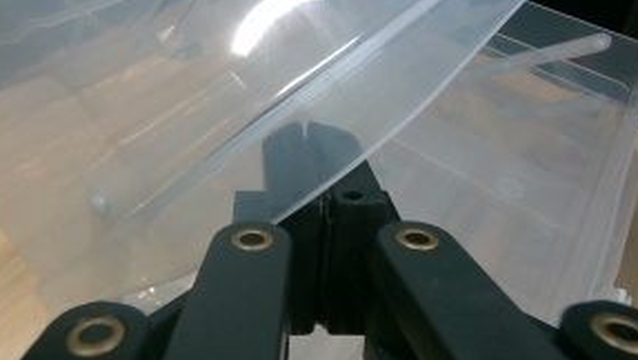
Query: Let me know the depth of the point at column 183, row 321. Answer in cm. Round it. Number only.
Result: 6
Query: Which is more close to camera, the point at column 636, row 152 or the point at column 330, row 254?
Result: point at column 330, row 254
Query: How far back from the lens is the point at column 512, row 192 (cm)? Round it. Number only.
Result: 42
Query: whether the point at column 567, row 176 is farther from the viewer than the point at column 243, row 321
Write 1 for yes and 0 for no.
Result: 1
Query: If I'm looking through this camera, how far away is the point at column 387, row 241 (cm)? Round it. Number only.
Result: 8
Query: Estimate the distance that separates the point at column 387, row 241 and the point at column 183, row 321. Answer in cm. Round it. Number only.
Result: 3
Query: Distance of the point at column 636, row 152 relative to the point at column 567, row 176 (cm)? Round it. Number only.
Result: 12
